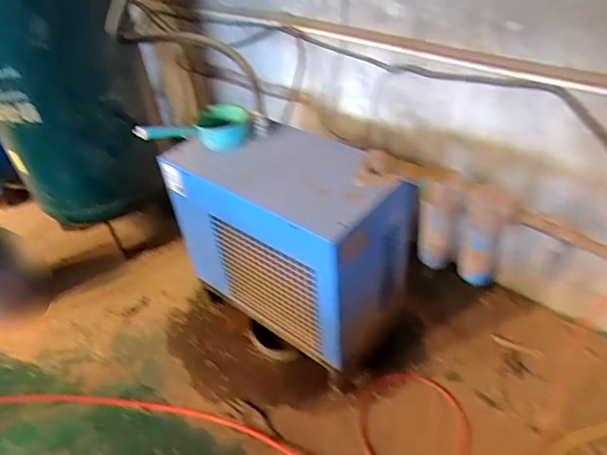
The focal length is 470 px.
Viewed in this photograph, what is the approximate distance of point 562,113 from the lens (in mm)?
1374

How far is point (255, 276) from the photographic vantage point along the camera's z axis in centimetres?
150.0

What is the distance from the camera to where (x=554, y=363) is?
61.71 inches

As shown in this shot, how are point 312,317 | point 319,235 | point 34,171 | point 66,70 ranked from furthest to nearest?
point 34,171 → point 66,70 → point 312,317 → point 319,235

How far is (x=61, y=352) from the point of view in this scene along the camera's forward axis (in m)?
1.743

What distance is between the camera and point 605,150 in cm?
138.2

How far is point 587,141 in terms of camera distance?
139.3 cm

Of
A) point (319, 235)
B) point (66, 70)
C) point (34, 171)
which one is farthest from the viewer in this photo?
point (34, 171)

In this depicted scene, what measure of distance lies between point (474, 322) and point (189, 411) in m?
1.035

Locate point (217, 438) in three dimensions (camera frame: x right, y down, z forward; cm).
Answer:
(-26.4, 64.7, 144.7)

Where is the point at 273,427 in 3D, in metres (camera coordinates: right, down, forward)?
(-0.093, 0.625, 1.475)

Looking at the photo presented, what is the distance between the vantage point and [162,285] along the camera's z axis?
77.05 inches

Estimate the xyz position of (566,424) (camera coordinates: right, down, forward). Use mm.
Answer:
(791, 593, 1430)

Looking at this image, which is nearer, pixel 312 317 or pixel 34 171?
pixel 312 317

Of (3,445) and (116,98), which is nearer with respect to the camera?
(3,445)

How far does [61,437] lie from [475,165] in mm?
1604

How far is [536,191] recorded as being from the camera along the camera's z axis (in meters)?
1.469

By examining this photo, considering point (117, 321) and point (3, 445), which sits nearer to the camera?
point (3, 445)

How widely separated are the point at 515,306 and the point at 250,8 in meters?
1.591

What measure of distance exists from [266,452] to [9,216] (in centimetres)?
184.0

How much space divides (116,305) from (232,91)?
3.615 feet

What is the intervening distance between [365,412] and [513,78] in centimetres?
111.3

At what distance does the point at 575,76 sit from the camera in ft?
4.302
